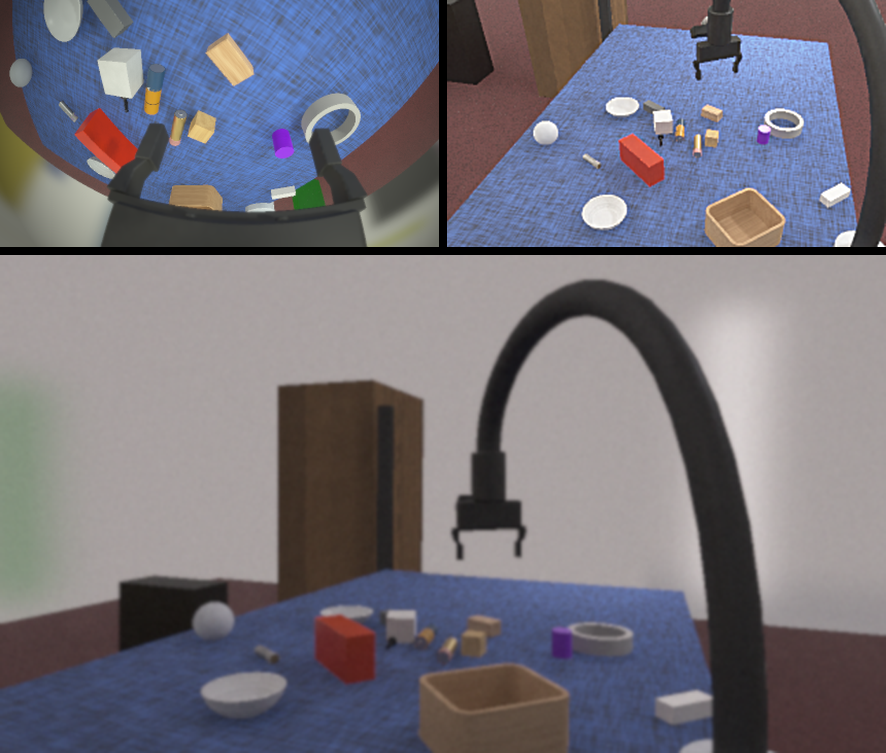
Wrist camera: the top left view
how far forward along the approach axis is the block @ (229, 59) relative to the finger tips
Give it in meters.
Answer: 0.097 meters
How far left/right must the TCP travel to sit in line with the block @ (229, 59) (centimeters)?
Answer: left 1.1 centimeters
